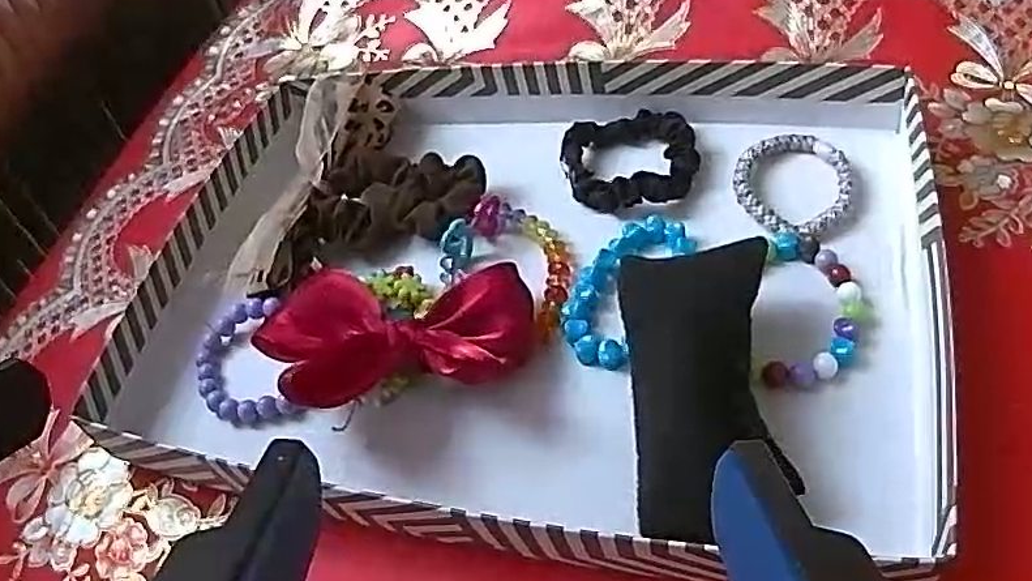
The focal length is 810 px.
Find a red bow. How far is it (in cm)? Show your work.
Position in the image: (334, 332)
Endpoints: (252, 341), (533, 329)
Size in the image = √((533 - 252)² + (341 - 329)²) = 281 px
True size ≈ 11.2 cm
Depth = focal length · true size / size in the image = 810 · 11.2 / 281 = 32.3 cm
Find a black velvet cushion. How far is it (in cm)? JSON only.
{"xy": [681, 308], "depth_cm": 27.0}
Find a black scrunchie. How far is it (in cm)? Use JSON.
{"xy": [652, 125], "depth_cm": 37.3}
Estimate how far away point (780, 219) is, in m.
0.318
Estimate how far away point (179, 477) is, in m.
0.304
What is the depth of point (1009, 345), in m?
0.261
